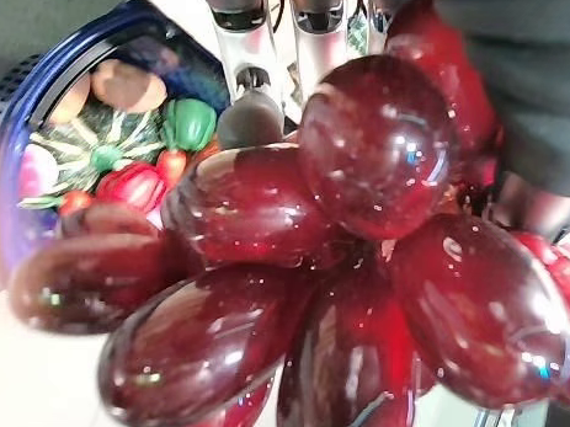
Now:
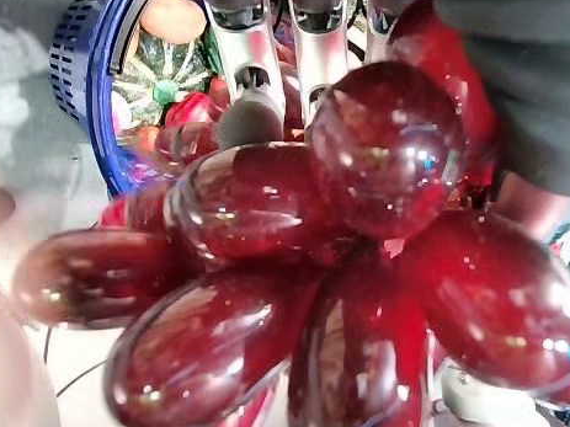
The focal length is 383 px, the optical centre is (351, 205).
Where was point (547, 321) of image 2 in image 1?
moved
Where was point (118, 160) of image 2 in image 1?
[14, 226]
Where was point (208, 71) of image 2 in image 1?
[159, 144]
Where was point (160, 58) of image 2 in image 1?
[107, 124]
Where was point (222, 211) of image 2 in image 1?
moved
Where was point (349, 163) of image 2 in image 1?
moved
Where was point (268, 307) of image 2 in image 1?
moved
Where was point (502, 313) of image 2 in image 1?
moved
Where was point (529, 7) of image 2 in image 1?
on the gripper
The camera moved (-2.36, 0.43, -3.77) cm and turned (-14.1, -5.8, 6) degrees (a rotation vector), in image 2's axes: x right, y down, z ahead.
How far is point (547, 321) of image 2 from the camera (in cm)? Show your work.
Same point in image 1: it moved, so can't triangulate
Depth ≈ 6.2 cm
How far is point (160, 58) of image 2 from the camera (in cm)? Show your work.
Same point in image 1: (107, 124)
Lens distortion: small
Corrected for the turn = (107, 124) rotated by (14.1, 5.8, -6) degrees = (131, 52)
Disparity in x = 131 - 160 = -29 px
Pixels from centre = 131 - 351 = -220 px
Depth = (focal length × move right - pixels from centre × move ahead) / disparity = (383 × (-2.36) - (-220) × (-3.77)) / (-29) = (-903.88 - 829.4) / (-29) = -1733.28 / (-29) = 59.8 cm
